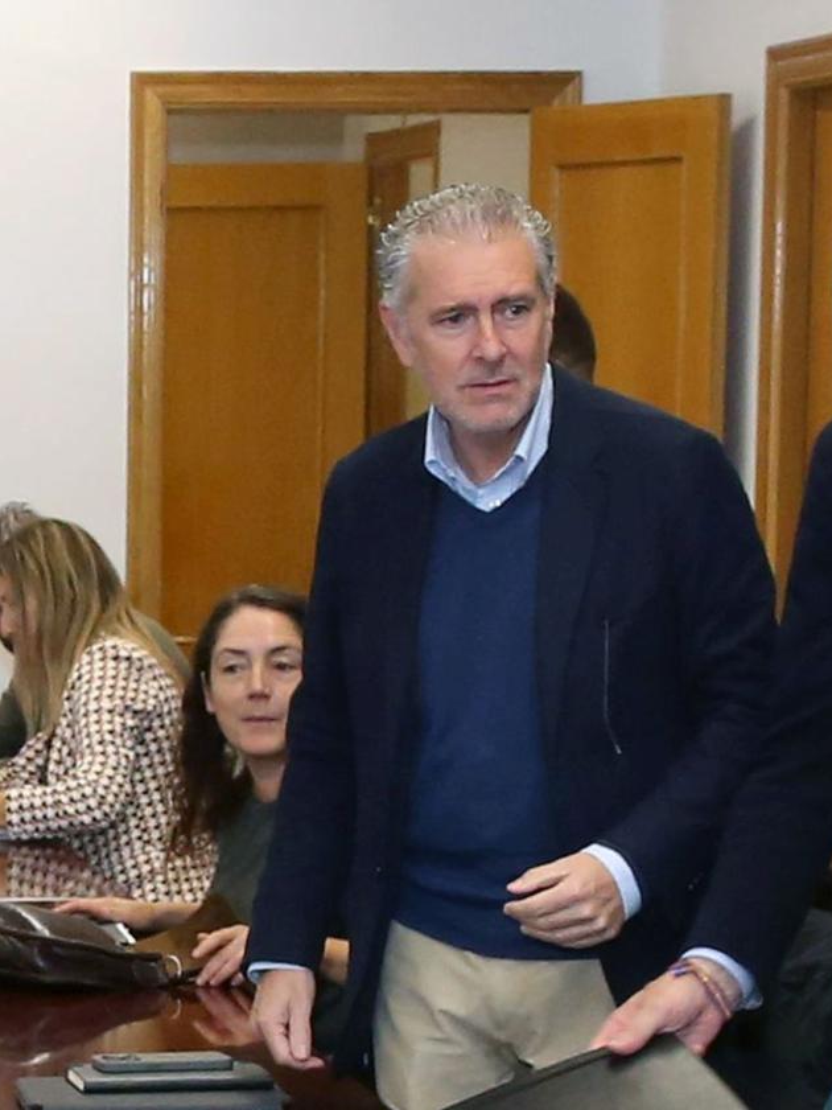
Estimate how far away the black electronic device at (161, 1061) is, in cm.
242.0
